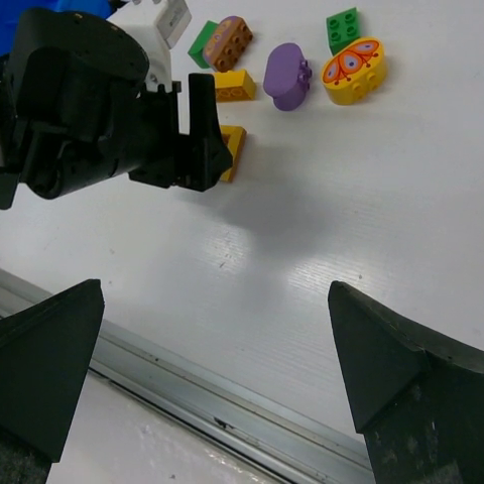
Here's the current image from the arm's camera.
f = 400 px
If tape were laid horizontally from the left edge of the picture, which would it reach only using more tape, the brown lego at <231, 37> or the yellow lego at <356, 71>?
A) the yellow lego B) the brown lego
A
With y measured upward from the image's bottom edge, is the y of the yellow block at <235, 135> less than the y of the brown lego at <231, 37>?
A) no B) yes
B
To move the yellow lego at <356, 71> toward the middle of the image, do I slide it left or right?
A) left B) right
A
Reading the image from its top edge downward, does the yellow block at <235, 135> come after the brown lego at <231, 37>?
A) no B) yes
B
